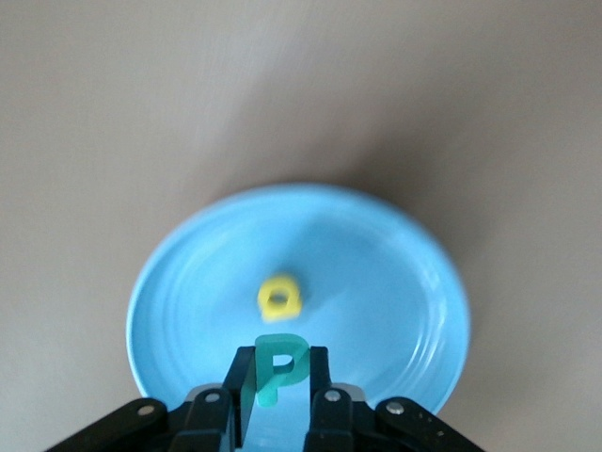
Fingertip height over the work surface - 3 inches
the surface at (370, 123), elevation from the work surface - 0 inches
